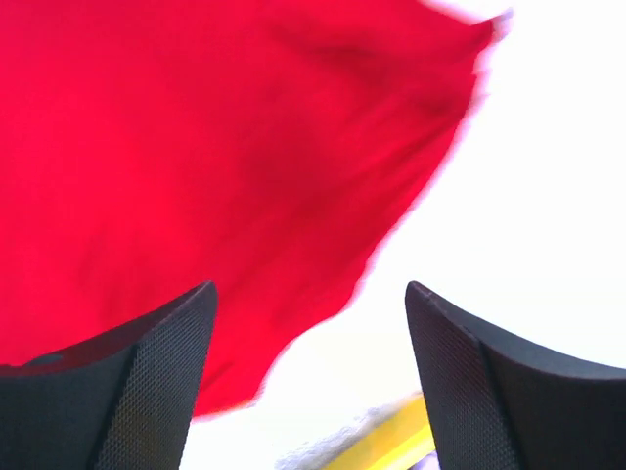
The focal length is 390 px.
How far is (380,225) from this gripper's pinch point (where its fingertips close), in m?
0.163

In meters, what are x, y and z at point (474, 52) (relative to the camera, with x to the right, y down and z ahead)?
(0.114, -0.132, 0.269)

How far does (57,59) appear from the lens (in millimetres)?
267

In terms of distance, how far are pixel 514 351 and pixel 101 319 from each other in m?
0.325

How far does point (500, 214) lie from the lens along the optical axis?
0.302m

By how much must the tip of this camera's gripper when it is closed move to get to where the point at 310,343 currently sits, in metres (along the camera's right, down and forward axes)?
(-0.001, 0.069, 0.177)

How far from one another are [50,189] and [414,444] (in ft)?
1.113

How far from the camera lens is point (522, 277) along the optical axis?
0.316 meters

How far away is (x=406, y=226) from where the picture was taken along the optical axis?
30.3 centimetres

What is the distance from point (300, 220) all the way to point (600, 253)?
24.7 cm

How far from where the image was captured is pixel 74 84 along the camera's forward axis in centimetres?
27.1

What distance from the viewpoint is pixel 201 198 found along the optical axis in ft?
0.962

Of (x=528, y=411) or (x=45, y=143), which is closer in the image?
(x=528, y=411)

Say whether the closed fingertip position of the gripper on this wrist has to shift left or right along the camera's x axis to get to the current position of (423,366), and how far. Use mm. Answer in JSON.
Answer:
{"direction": "right", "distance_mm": 37}

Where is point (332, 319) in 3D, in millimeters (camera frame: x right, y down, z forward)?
(16, 67, 321)

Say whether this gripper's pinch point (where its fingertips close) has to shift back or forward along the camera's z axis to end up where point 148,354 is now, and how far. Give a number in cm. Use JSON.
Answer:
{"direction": "back", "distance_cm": 6.1}

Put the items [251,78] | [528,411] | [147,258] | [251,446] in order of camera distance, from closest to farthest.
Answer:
1. [528,411]
2. [251,78]
3. [147,258]
4. [251,446]

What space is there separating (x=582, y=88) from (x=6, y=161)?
0.430 m

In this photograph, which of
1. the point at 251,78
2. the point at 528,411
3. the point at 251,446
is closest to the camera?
the point at 528,411

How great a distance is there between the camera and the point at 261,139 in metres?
0.282

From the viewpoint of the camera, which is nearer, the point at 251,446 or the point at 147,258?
the point at 147,258

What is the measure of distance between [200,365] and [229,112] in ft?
0.664

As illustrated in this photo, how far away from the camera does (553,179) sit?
29.6 centimetres

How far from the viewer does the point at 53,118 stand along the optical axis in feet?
0.908

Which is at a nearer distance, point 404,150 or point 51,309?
point 404,150

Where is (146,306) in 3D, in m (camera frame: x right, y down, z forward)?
(-0.137, 0.055, 0.314)

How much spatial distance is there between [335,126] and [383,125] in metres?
0.035
